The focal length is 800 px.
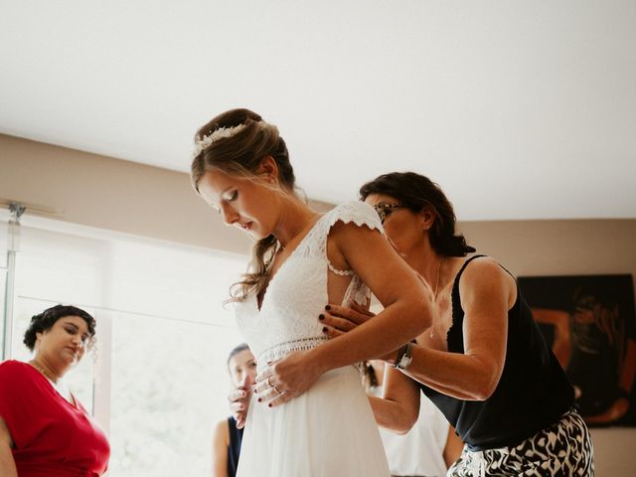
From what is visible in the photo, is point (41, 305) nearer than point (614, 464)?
Yes

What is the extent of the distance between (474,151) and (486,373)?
8.98 feet

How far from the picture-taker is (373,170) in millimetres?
4523

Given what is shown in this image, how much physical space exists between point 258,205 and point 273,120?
2.42m

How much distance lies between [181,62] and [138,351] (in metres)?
1.74

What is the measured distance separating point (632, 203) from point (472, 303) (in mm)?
3618

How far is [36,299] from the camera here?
3826mm

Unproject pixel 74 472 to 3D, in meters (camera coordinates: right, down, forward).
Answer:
(-0.97, 0.93, 3.18)

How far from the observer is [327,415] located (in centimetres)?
140

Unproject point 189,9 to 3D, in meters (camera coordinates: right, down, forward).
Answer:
(-0.46, -0.82, 2.86)

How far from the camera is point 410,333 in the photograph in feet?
4.57

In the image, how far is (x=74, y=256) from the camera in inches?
158

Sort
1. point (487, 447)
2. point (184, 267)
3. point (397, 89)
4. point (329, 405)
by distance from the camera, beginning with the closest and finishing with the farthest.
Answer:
point (329, 405), point (487, 447), point (397, 89), point (184, 267)

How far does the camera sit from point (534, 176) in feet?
14.9

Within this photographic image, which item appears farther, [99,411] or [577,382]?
[577,382]

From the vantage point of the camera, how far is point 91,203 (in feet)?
13.5

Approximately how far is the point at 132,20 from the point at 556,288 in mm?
3270

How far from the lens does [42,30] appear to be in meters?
3.02

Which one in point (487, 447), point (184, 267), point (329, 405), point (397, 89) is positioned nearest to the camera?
point (329, 405)

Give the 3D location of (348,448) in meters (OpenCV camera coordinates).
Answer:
(0.05, 0.36, 1.37)

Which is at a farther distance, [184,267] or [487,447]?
[184,267]

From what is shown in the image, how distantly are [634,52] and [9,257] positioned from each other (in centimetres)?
291

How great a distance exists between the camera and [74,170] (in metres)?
4.10
